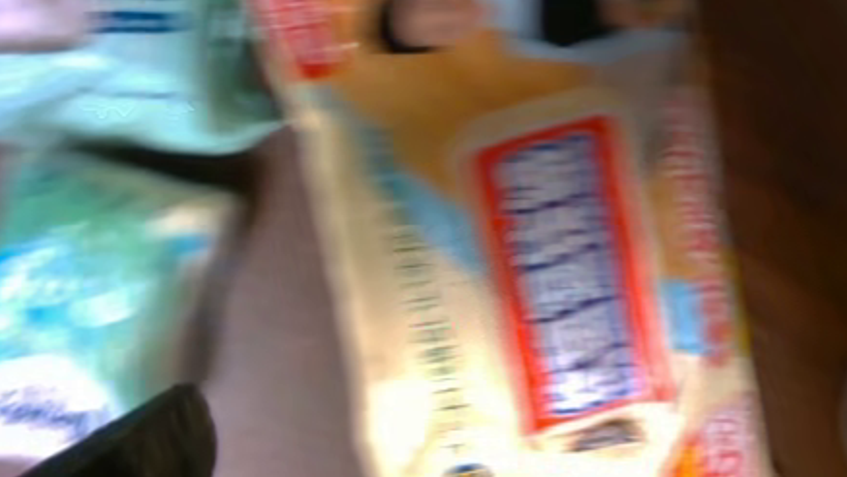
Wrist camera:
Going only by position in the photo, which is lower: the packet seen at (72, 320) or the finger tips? The finger tips are lower in the photo.
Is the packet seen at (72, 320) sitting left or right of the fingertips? Left, I think.
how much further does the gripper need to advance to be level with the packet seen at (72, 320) 4.8 centimetres along the approach axis.
